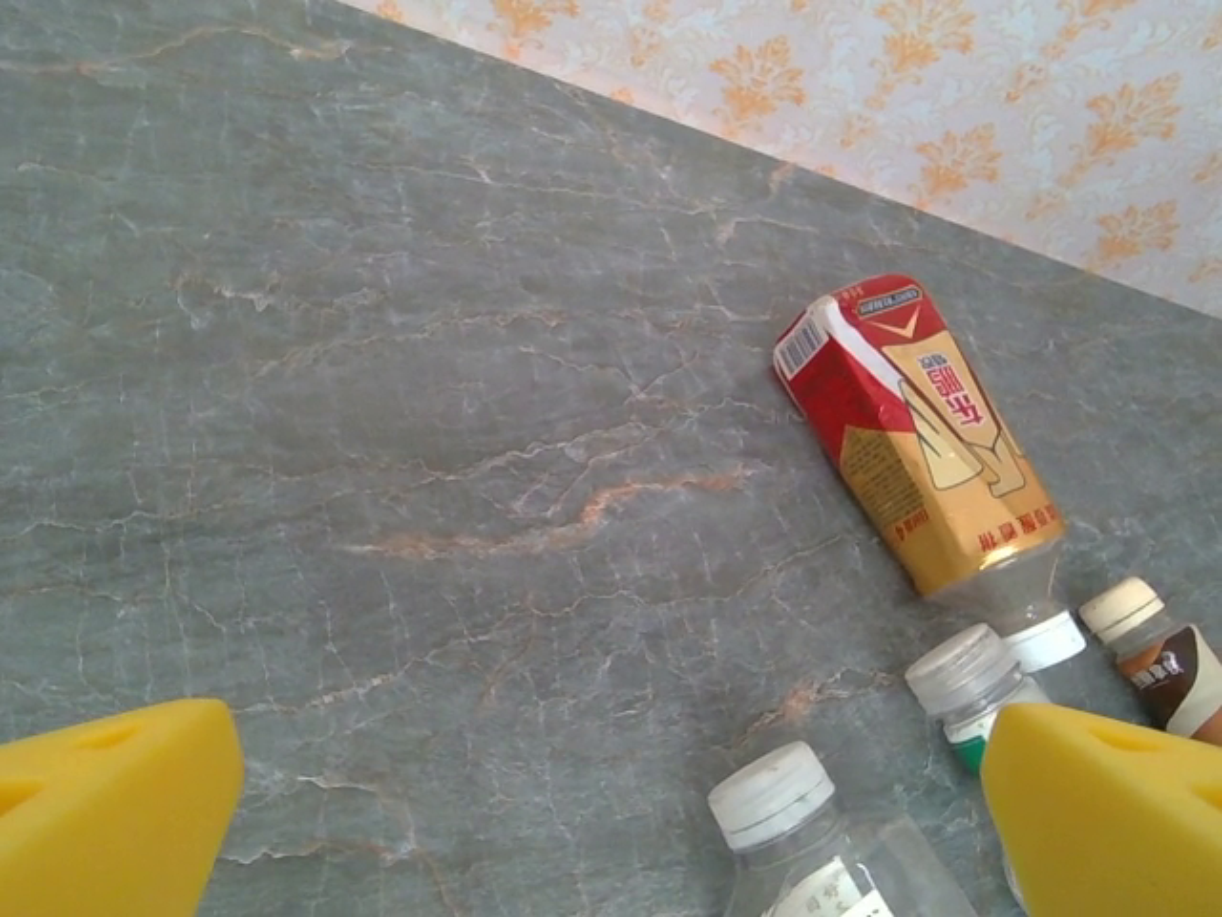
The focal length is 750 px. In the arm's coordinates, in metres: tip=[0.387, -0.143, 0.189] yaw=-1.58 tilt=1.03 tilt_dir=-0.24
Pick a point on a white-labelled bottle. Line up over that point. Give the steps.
White-labelled bottle: at (812, 858)
Where the gripper would land: (419, 840)
Error right in the picture: about 0.115 m
Error up in the picture: about -0.006 m
Picture right, in the arm's axes = (cos(yaw), sin(yaw)) = (cos(-1.58), sin(-1.58)) = (-0.009, -1.000)
Picture up, in the arm's axes = (-sin(yaw), cos(yaw)) = (1.000, -0.009)
Move = error right * picture right + error up * picture up = 0.115 * (-0.009, -1.000) + (-0.006) * (1.000, -0.009) = (-0.007, -0.115) m
New position = tip + move = (0.387, -0.143) + (-0.007, -0.115) = (0.380, -0.258) m
Distance to move = sqrt((-0.007)^2 + (-0.115)^2) = 0.115 m
Lined up before the move (within 0.02 m)? 0.115 >= 0.02, so no
